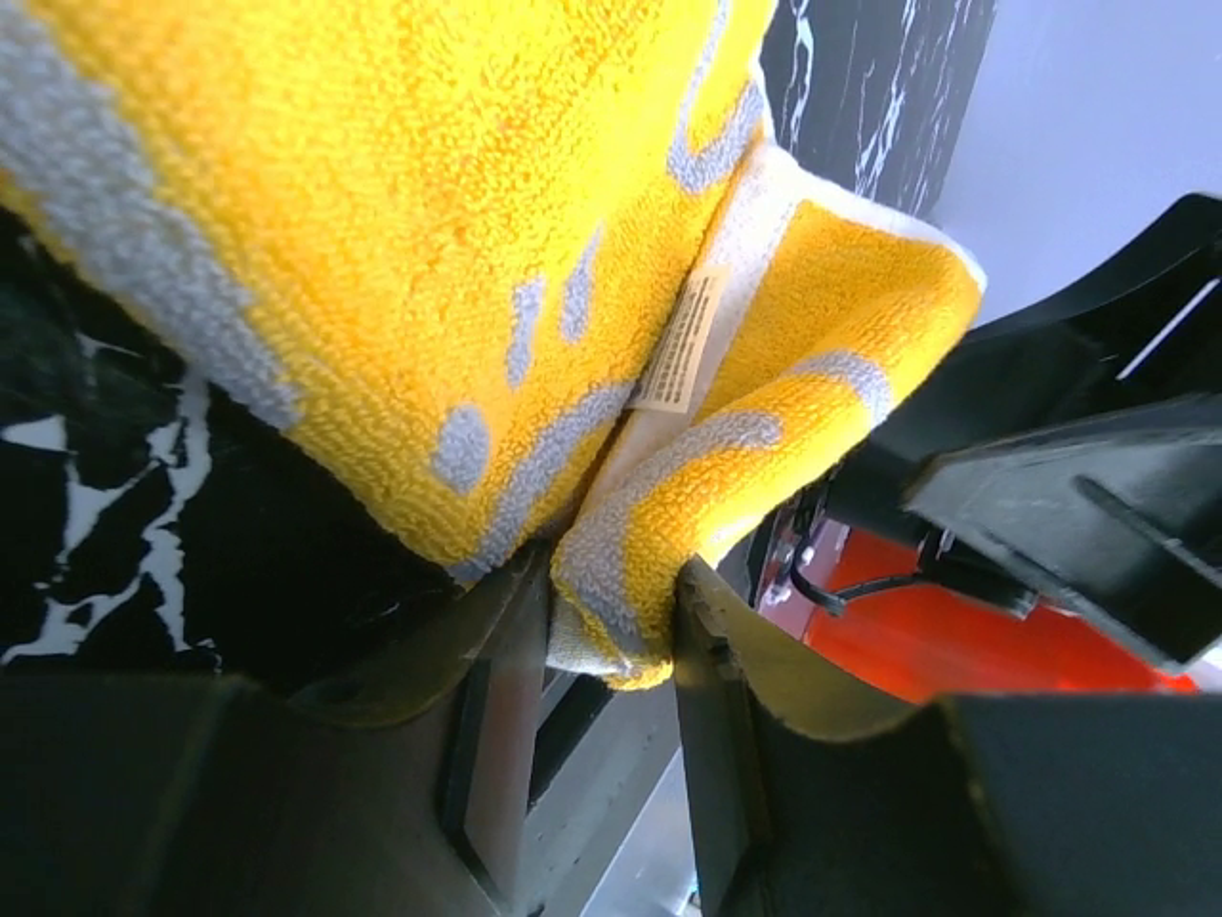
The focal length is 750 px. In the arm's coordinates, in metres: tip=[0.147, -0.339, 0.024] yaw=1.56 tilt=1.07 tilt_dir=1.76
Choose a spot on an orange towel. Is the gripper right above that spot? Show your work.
Orange towel: pixel (571, 247)
Where the gripper would land: (565, 545)
Gap right in the image ≈ 0.002 m
Gap up in the image ≈ 0.063 m
Image right, in the arm's axes = (cos(yaw), sin(yaw)) = (cos(1.56), sin(1.56)) = (0.011, 1.000)
Image up, in the arm's axes = (-sin(yaw), cos(yaw)) = (-1.000, 0.011)
Move = gap right × image right + gap up × image up = 0.002 × (0.011, 1.000) + 0.063 × (-1.000, 0.011) = (-0.063, 0.003) m
New position = tip + move = (0.147, -0.339) + (-0.063, 0.003) = (0.084, -0.336) m
Length of the move = √((-0.063)² + 0.003²) = 0.063 m
Lined up (within 0.02 m)? 0.063 ≥ 0.02, so no
